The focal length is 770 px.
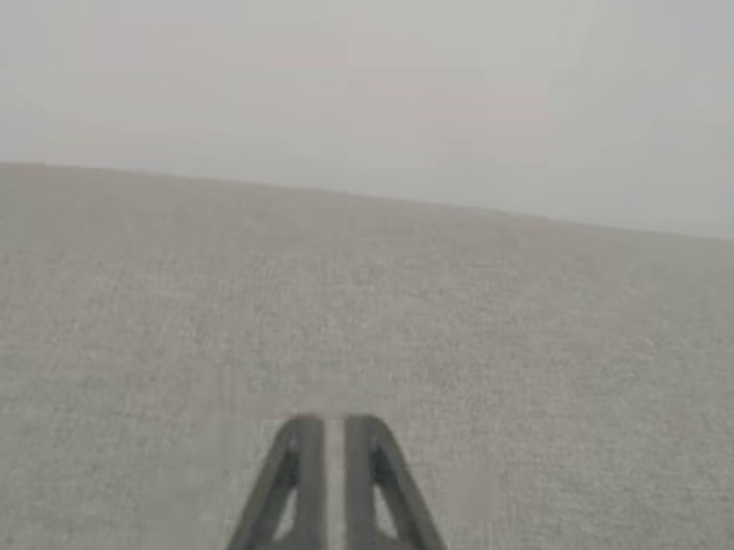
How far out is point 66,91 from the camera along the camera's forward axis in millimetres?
600

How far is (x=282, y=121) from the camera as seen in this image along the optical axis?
0.63m

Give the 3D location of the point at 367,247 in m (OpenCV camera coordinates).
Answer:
(-0.001, -0.014, 0.400)

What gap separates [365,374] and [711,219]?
527 mm

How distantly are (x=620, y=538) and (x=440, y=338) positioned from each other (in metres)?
0.12

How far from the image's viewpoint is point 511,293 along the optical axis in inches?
14.78

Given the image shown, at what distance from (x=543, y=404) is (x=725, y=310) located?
0.14 m

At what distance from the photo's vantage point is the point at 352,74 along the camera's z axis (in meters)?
0.62

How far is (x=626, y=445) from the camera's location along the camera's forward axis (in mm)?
287

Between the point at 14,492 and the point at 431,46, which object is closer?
the point at 14,492

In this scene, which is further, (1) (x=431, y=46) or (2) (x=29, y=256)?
(1) (x=431, y=46)

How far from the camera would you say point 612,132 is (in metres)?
0.67

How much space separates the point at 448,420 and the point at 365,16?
0.40 metres

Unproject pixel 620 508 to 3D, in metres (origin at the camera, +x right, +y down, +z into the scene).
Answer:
(0.085, 0.080, 0.261)

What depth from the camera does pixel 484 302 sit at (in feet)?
1.20

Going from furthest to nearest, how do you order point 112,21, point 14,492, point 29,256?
point 112,21, point 29,256, point 14,492

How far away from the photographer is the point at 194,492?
248mm

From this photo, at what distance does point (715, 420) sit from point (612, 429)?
0.05 metres

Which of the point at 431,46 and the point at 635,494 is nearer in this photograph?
the point at 635,494

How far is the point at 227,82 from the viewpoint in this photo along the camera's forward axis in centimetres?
61.2

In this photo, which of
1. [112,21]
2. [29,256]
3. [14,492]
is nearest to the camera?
[14,492]

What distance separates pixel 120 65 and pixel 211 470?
432 millimetres

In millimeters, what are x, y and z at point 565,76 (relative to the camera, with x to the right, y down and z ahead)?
(160, -163, 640)
